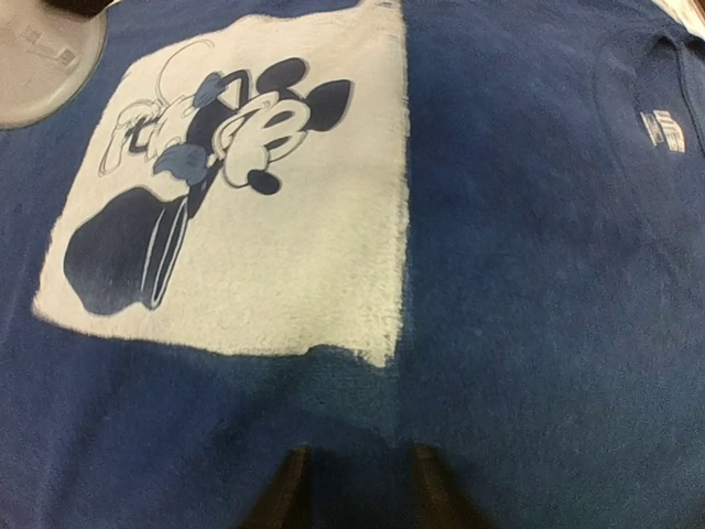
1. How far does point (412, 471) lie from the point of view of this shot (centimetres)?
9.5 centimetres.
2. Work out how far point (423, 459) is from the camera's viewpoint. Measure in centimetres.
8.3 centimetres.
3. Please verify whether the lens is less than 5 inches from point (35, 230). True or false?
False.
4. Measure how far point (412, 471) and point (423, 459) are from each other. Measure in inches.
0.6 inches.
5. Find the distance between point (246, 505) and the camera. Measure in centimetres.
9.8 centimetres.
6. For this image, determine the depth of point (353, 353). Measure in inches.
4.3 inches.
